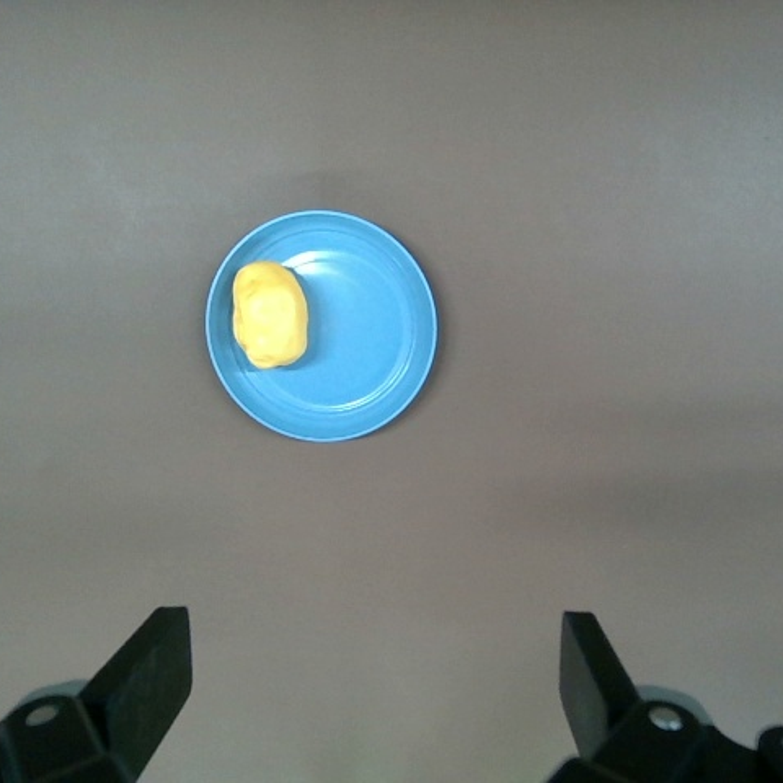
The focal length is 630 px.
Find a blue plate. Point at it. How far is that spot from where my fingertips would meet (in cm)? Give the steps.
Where the fingertips would meet: at (381, 623), depth ≈ 16.4 cm
Blue plate: at (362, 367), depth ≈ 56.4 cm
Forward = object depth − fingertip depth = 56.4 − 16.4 = 40.0 cm
Right of the fingertips ≈ -4.3 cm
Down from the fingertips ≈ -8.3 cm
Total distance = √(forward² + right² + down²) = √(40.0² + (-4.3)² + (-8.3)²) = 41.1 cm
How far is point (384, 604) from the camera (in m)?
0.610
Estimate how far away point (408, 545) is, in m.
0.599
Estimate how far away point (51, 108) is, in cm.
53.2
